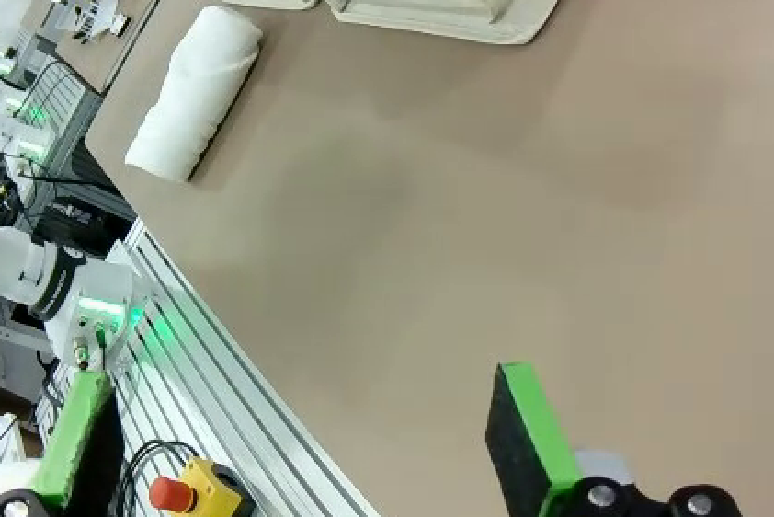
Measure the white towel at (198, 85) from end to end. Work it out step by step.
True span ≈ 20.7 cm
Edges: (152, 173), (236, 13)
Span in pixels = √((236 − 152)² + (173 − 13)²) = 181 px
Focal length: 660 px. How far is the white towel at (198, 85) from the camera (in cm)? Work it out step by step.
Distance = focal length × true span ÷ span in pixels = 660 × 20.7 ÷ 181 = 75.5 cm
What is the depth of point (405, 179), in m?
0.500
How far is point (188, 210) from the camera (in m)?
0.750
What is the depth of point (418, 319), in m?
0.440
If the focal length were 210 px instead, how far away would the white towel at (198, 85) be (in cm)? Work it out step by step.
Distance = focal length × true span ÷ span in pixels = 210 × 20.7 ÷ 181 = 24.0 cm
